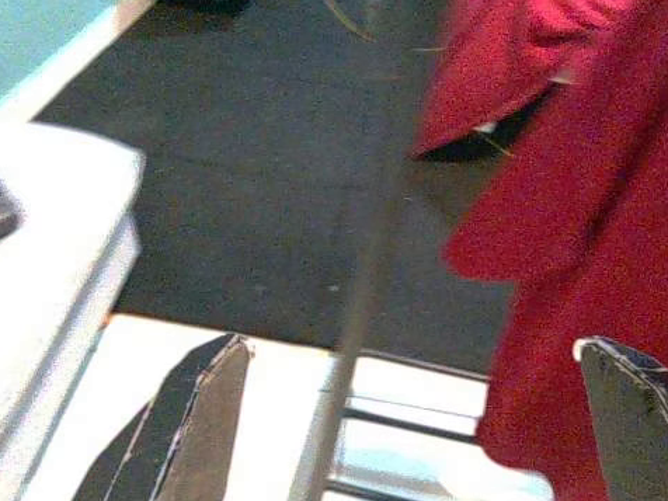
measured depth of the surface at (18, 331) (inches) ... 23.8
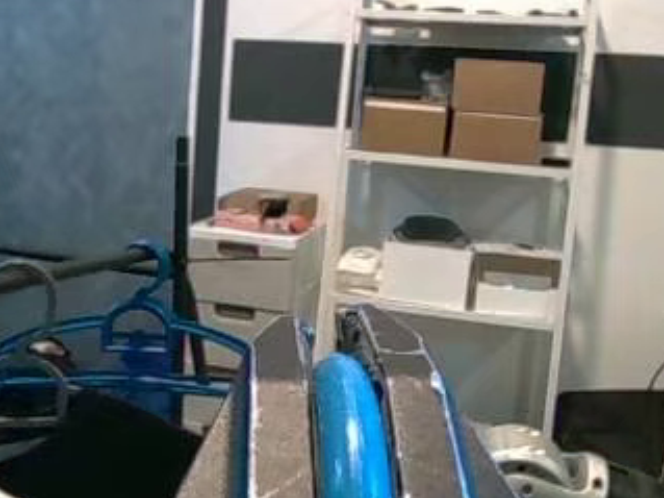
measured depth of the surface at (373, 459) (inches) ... 3.0
